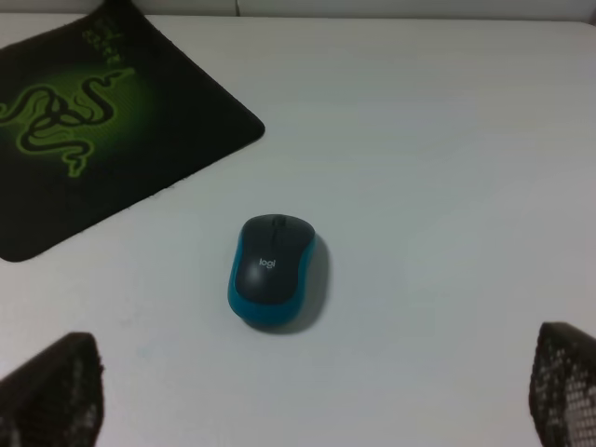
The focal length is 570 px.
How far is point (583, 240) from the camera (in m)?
0.457
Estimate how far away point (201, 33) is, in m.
0.629
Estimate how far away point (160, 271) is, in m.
0.434
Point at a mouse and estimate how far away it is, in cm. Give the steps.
Location: (276, 242)
Edges: (233, 262), (306, 277)
Size in the image = sqrt((306 - 233)^2 + (277 - 262)^2) = 75 px
Real size ≈ 5.2 cm
Distance = focal length * real size / size in the image = 570 * 5.2 / 75 = 39.5 cm
